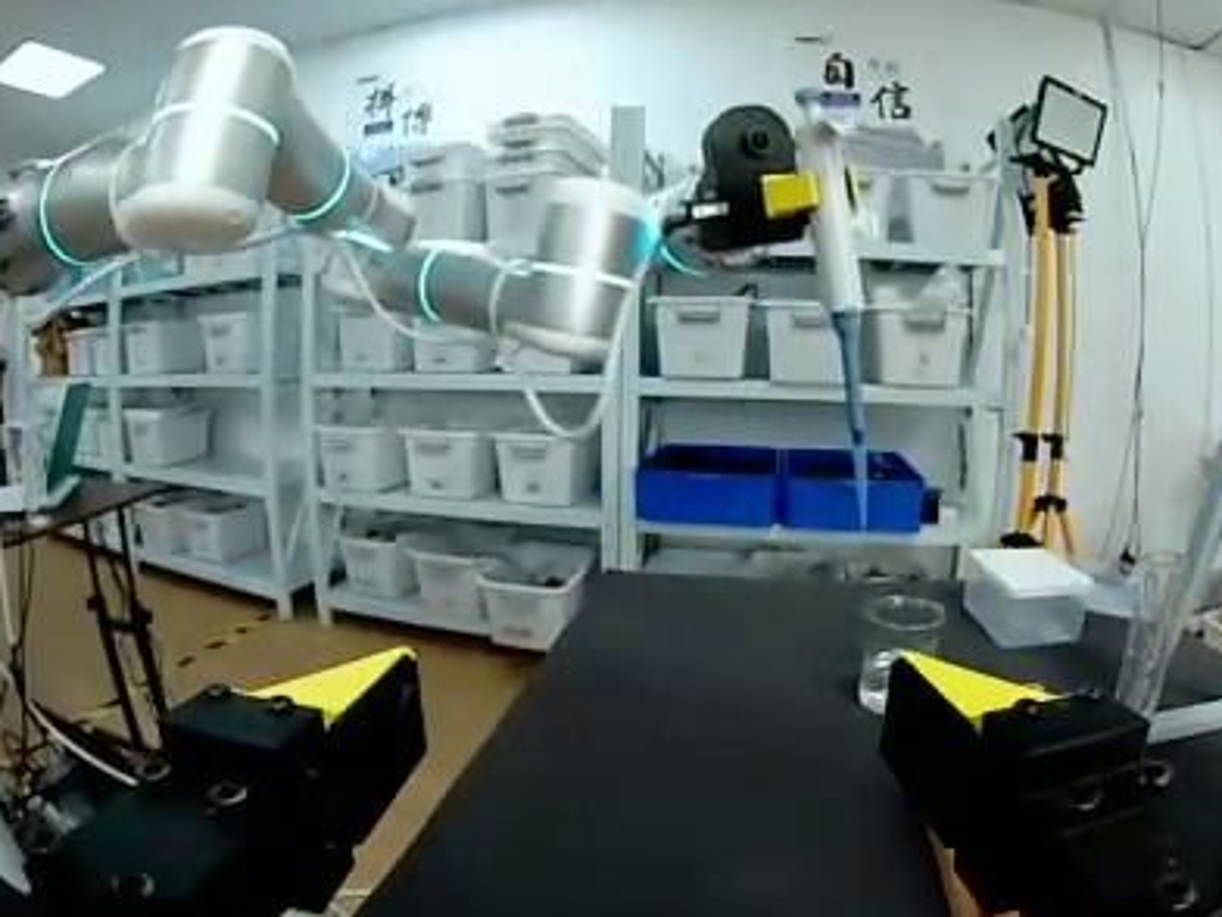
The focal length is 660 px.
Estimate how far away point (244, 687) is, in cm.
168.3
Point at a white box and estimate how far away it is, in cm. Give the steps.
Location: (702, 332)
Opposite edges: (659, 338), (746, 338)
Span in pixels = 746 - 659 = 87 px
Real span ≈ 24.9 cm
Distance = focal length · real span / span in pixels = 660 · 24.9 / 87 = 188.9 cm
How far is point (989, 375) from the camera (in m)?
2.158
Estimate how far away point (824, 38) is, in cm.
224.1
